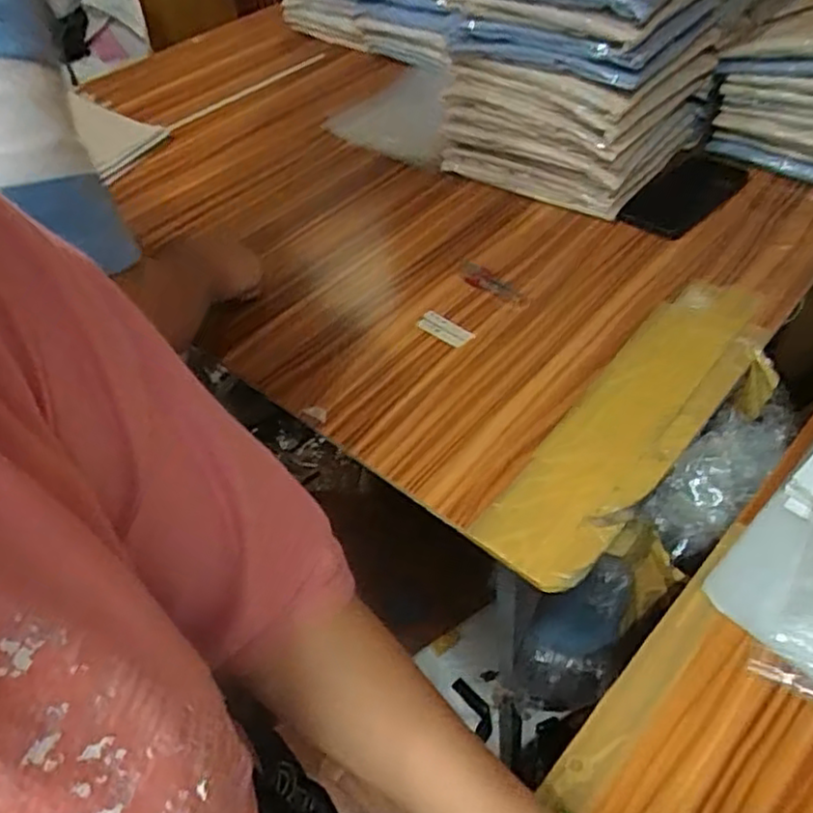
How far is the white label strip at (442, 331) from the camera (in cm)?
70.9
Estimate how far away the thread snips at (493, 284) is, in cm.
75.3
